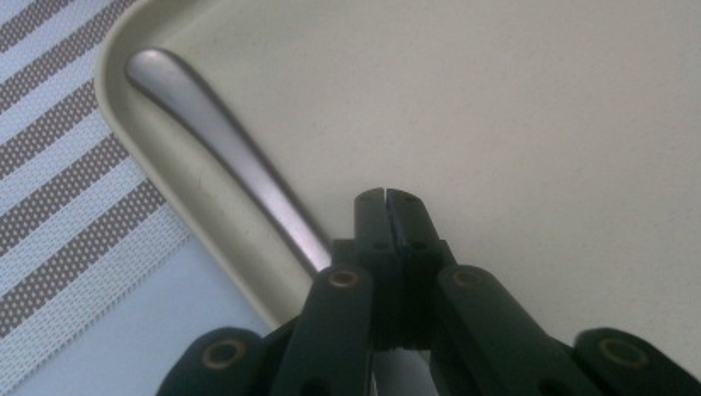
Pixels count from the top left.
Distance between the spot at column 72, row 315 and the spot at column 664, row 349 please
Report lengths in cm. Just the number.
18.1
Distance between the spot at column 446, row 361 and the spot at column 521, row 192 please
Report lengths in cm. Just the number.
7.2
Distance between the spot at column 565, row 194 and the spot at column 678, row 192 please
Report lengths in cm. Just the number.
3.7
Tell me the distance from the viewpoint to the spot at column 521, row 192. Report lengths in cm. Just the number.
12.1
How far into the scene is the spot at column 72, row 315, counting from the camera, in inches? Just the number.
4.5
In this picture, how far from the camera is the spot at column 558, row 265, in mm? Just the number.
116
